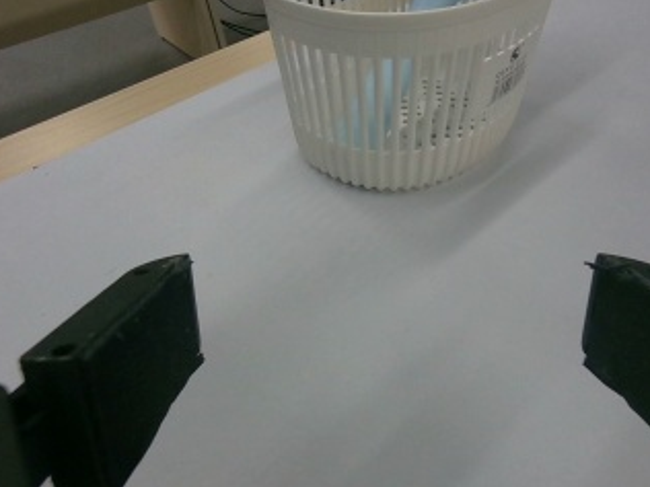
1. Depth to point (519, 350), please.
Close to 187 millimeters.
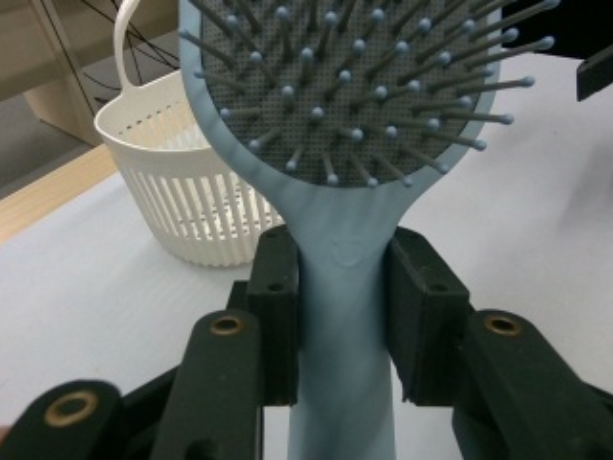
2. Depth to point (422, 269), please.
Close to 82 millimeters.
